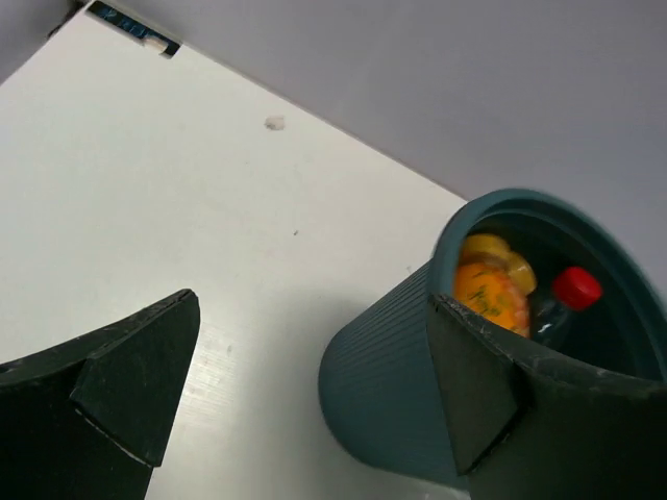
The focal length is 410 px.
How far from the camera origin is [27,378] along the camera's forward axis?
6.9 centimetres

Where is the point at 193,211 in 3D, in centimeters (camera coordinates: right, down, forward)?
(-14.6, -4.6, 45.2)

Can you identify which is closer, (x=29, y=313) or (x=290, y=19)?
(x=29, y=313)

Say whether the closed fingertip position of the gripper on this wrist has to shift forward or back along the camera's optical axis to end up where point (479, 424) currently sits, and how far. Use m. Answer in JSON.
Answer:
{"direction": "back", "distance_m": 0.053}

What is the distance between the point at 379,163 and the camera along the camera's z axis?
60.3 cm

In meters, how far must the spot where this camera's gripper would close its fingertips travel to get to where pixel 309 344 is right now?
0.308

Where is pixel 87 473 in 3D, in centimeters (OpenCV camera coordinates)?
(-4.8, 4.4, 8.2)

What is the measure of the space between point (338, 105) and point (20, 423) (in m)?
0.557

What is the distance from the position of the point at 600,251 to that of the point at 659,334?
0.246 feet

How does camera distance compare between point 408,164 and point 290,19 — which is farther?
point 408,164

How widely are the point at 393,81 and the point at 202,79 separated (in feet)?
0.809

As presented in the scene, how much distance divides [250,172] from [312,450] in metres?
0.322

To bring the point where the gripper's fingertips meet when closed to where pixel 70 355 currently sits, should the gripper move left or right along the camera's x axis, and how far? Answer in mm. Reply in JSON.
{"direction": "left", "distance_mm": 48}

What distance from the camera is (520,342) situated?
94mm

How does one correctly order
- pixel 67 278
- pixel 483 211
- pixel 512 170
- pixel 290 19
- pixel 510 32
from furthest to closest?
pixel 512 170 > pixel 290 19 > pixel 510 32 > pixel 67 278 > pixel 483 211

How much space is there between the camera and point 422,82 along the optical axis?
509 millimetres

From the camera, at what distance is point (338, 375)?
0.388 metres

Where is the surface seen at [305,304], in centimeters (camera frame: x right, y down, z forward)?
(-2.2, 5.7, 46.4)

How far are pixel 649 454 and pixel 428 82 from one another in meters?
0.522

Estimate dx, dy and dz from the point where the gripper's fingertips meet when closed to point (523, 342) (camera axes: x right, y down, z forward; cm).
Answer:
(5.1, 0.4, -5.5)

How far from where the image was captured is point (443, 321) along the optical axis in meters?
0.127

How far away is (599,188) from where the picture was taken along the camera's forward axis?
1.877ft

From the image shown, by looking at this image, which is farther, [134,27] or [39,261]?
[134,27]

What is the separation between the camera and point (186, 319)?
5.35 inches

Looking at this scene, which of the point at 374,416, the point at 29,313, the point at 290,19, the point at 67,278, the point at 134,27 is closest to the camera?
the point at 374,416

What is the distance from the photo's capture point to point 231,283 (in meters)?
0.437

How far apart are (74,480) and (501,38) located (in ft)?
1.702
